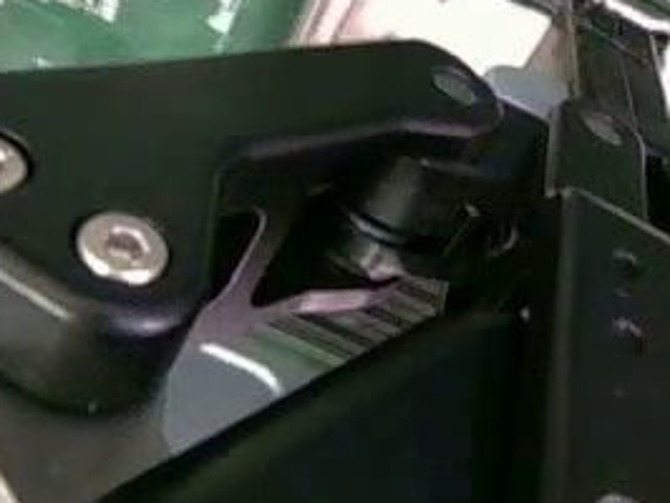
Given pixel (28,49) and pixel (457,391), the farther one from the lens is pixel (28,49).
Given pixel (464,343) and pixel (499,33), the farther one from the lens is pixel (499,33).
Given pixel (94,290) and pixel (159,71), the farther one from the lens is pixel (159,71).
Relative to the camera, pixel (129,413) sits at a depth of 8.0 centimetres.
The straight-line distance between pixel (129,413) and pixel (499,33) is 11.4 centimetres.
Pixel (464,343) lies at a distance from pixel (94,290) of about 3.0 centimetres.
